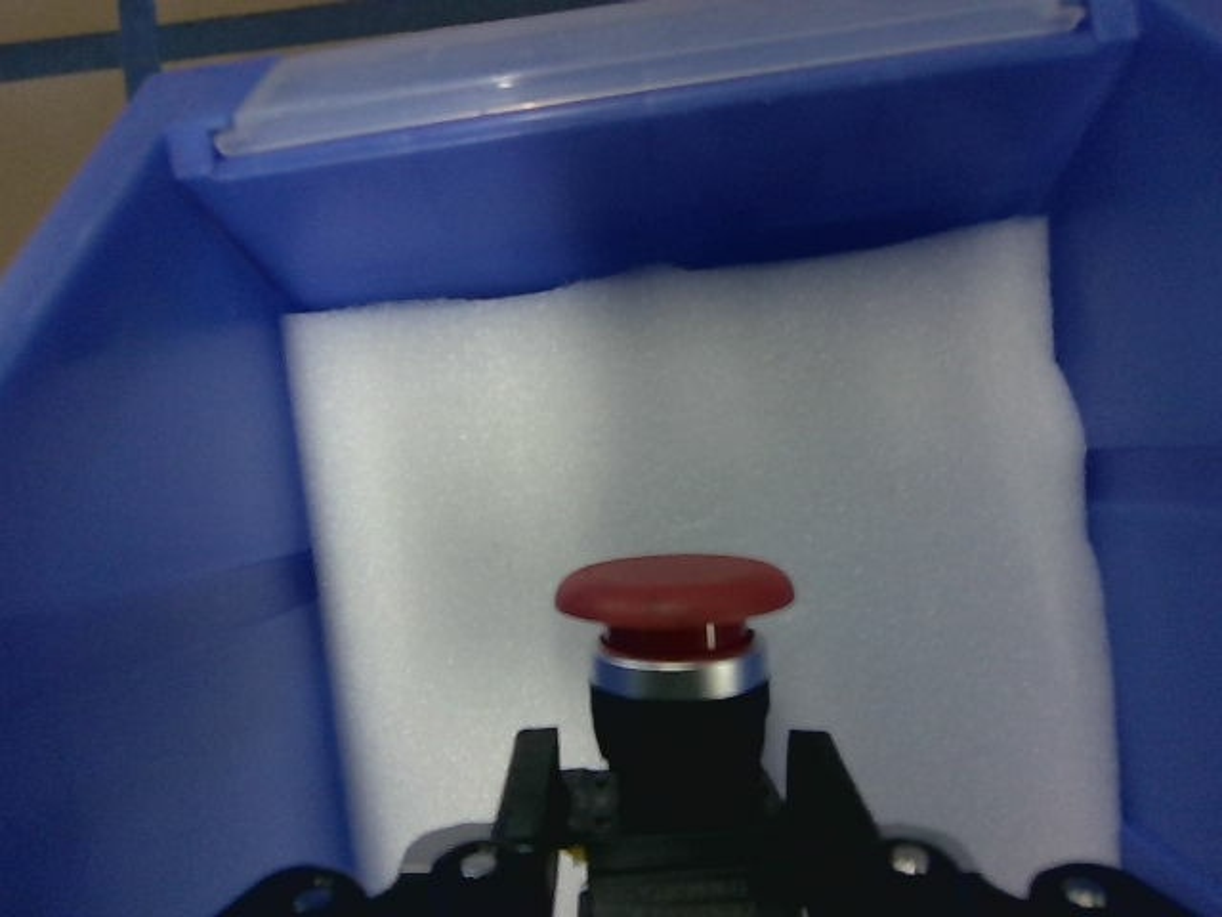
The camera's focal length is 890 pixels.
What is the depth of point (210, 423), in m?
0.166
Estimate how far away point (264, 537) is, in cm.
18.0
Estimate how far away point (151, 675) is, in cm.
13.9
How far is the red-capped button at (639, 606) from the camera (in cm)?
13.4
